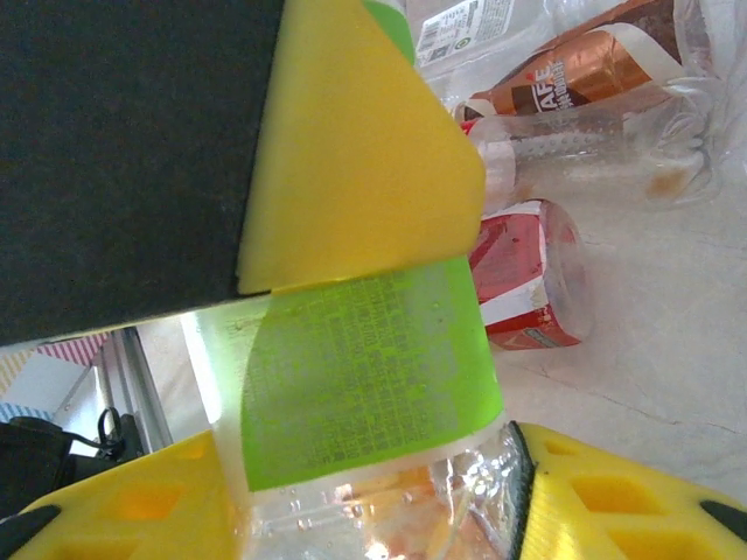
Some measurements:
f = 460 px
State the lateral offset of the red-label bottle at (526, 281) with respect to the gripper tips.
Right 6.8 cm
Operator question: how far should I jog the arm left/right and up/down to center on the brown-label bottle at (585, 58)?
Right 11.4 cm, then up 7.2 cm
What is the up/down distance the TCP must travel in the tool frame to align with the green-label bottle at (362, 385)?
Up 2.9 cm
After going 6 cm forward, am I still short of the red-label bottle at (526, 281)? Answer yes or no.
Yes
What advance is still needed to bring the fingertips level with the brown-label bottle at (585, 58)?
20.5 cm
